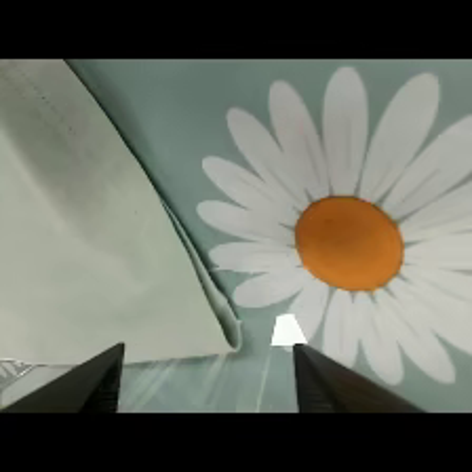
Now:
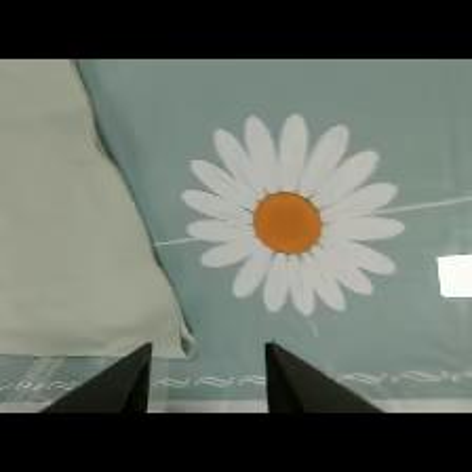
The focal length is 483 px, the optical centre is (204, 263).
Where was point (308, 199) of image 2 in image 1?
[378, 205]
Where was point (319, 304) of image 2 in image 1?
[409, 368]
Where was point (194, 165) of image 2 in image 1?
[207, 165]
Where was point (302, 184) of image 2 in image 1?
[364, 182]
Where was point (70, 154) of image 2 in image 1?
[62, 162]
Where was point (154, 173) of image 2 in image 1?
[159, 180]
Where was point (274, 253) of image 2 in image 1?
[333, 290]
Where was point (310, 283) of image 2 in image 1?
[392, 336]
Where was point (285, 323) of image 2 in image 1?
hidden
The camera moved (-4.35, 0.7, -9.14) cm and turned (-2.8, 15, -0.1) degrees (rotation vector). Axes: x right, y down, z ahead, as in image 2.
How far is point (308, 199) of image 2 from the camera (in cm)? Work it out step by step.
In image 1: (378, 205)
Lens distortion: small
With the camera's turn undone = (378, 205) rotated by (2.8, -15, 0.1) degrees = (245, 185)
Shift in x = 245 - 308 = -63 px
Pixels from centre = 245 - 204 = 41 px
Depth = (focal length * move right - pixels from centre * move ahead) / shift = (483 * (-4.35) - 41 * (-9.14)) / (-63) = (-2101.05 - (-374.74)) / (-63) = -1726.31 / (-63) = 27.4 cm
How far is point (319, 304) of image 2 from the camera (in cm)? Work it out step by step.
In image 1: (409, 368)
Lens distortion: small
With the camera's turn undone = (409, 368) rotated by (2.8, -15, 0.1) degrees = (271, 337)
Shift in x = 271 - 319 = -48 px
Pixels from centre = 271 - 204 = 67 px
Depth = (focal length * move right - pixels from centre * move ahead) / shift = (483 * (-4.35) - 67 * (-9.14)) / (-48) = (-2101.05 - (-612.38)) / (-48) = -1488.67 / (-48) = 31.0 cm
